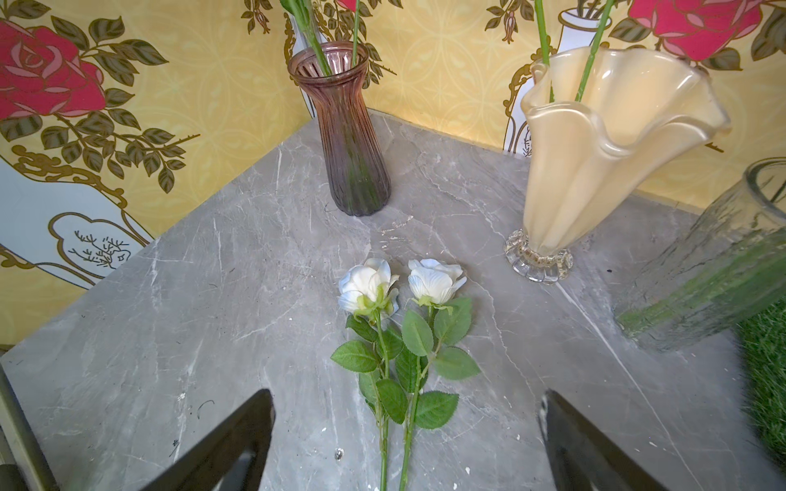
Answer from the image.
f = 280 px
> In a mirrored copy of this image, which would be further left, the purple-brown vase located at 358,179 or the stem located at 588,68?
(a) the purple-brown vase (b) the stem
(b) the stem
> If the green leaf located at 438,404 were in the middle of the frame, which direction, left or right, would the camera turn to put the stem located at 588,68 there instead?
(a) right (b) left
(a) right
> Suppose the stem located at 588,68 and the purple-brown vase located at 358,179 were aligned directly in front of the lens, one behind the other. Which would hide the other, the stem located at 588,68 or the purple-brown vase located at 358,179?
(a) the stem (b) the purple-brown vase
(a) the stem
